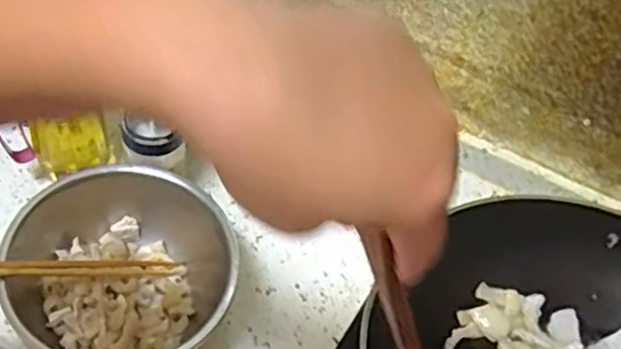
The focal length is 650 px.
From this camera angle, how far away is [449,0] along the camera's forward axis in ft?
2.287

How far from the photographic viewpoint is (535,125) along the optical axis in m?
0.747

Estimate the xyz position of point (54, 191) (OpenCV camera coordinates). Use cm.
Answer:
(-24.9, 1.6, 59.8)

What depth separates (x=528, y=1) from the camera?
66.9 centimetres

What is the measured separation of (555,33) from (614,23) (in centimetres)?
4.8

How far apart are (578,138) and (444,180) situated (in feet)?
1.874

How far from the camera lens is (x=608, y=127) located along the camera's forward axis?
0.714 m

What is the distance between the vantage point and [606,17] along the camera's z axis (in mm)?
648

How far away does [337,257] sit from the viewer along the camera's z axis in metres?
0.703

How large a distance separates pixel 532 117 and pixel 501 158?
0.209 feet

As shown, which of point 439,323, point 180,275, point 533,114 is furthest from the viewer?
point 533,114

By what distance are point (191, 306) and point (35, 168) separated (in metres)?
0.250

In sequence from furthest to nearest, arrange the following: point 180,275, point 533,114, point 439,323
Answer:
point 533,114 > point 180,275 > point 439,323

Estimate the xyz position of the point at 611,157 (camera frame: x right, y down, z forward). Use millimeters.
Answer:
(294, -10, 734)

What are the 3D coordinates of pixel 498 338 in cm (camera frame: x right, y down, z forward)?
(15.4, 14.2, 57.2)

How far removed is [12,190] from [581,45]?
0.584 m

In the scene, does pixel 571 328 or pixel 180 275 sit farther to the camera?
pixel 180 275

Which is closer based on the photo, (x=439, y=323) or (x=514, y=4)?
(x=439, y=323)

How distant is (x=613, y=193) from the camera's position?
761mm

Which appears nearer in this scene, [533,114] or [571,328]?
[571,328]

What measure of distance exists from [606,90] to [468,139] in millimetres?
139

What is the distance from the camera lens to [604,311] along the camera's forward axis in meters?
0.594

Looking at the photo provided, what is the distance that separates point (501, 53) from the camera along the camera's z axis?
71.0cm
